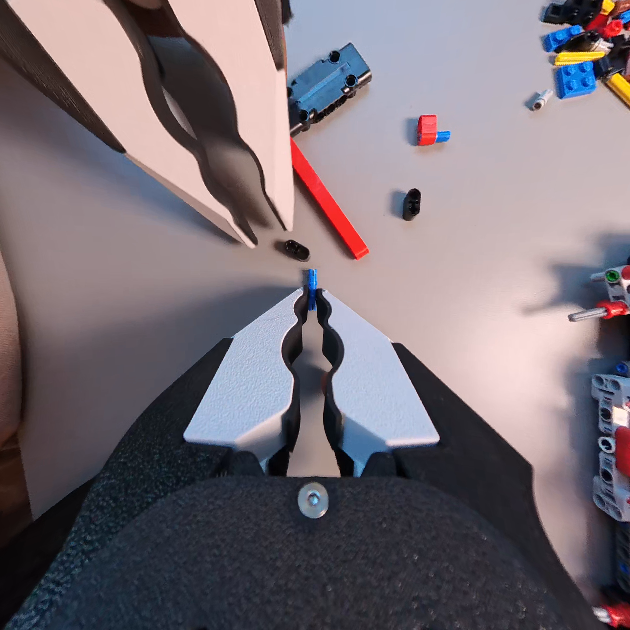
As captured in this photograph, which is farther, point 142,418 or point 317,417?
point 317,417

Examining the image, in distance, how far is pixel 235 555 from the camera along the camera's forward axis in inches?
1.69

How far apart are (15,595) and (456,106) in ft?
1.19

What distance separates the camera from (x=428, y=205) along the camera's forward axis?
5.99 inches

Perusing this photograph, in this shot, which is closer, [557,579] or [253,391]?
[557,579]

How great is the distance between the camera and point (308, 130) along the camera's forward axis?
6.14 inches

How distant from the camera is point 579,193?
0.15m

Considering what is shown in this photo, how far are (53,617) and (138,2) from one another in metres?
0.17

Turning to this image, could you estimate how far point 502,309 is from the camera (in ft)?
0.49

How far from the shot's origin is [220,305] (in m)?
0.16

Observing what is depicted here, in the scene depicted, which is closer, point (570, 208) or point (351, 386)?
point (351, 386)

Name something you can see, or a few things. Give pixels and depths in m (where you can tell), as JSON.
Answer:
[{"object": "table", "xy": [477, 238], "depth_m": 0.151}, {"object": "blue pin", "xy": [311, 284]}]

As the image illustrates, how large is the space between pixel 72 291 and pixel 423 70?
247 millimetres

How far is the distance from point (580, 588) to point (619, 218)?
20.6 centimetres

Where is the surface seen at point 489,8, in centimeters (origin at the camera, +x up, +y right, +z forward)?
(17.4, 9.9, 15.0)

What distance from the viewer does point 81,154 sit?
16.3 cm

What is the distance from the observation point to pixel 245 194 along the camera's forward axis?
15.8 centimetres

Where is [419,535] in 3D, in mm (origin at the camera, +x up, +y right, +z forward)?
(-38, 18, 45)
